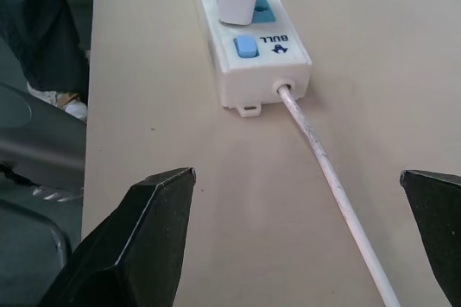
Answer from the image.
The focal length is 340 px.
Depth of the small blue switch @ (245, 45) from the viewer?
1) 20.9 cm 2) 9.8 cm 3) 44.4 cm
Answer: 1
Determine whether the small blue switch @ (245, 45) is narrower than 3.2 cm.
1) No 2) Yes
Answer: 2
